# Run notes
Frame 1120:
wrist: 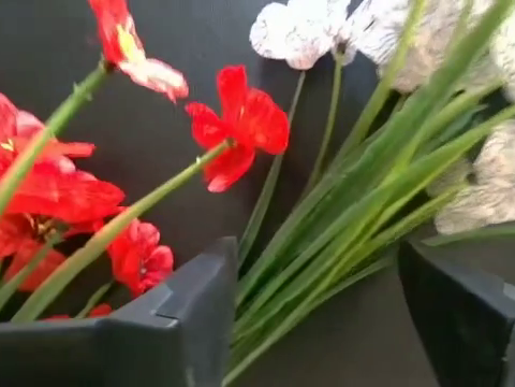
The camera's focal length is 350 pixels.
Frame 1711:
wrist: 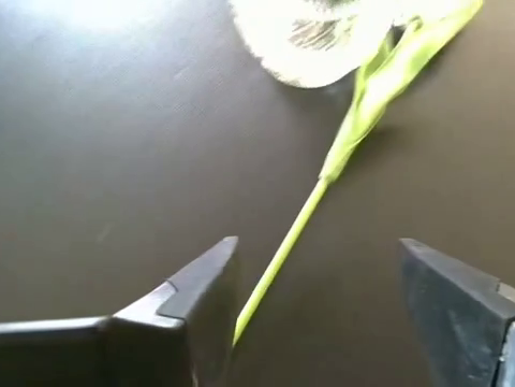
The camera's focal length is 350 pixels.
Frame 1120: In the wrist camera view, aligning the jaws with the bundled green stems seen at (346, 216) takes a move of 0.2 cm right and 1.8 cm up.
